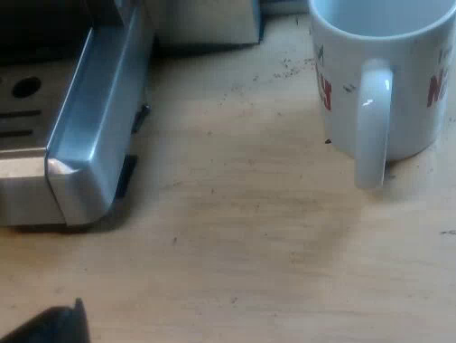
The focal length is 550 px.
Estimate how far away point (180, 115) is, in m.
0.399
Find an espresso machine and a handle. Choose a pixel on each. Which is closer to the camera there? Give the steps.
Espresso machine: at (75, 56), depth ≈ 36.0 cm
Handle: at (376, 88), depth ≈ 27.4 cm
Comparison: 27.4 < 36.0
Closer to the camera: handle
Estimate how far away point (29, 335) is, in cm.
8.5
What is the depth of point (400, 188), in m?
0.339
